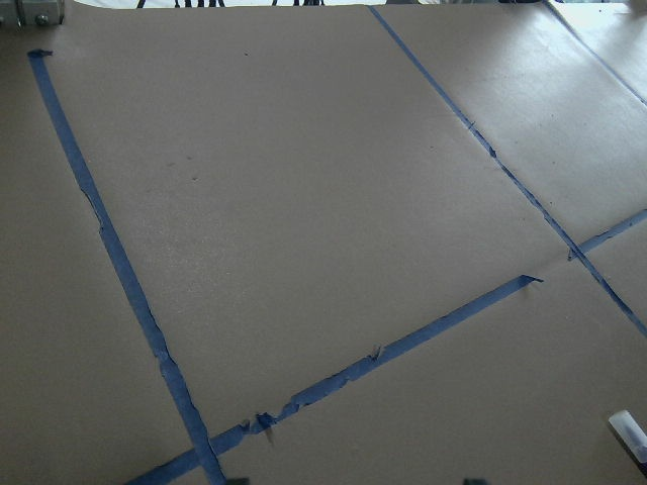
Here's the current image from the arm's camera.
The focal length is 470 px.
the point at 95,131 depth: 36.0 centimetres.
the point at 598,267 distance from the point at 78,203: 46.7 centimetres.
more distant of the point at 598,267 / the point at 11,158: The point at 598,267.
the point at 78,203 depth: 32.2 centimetres.
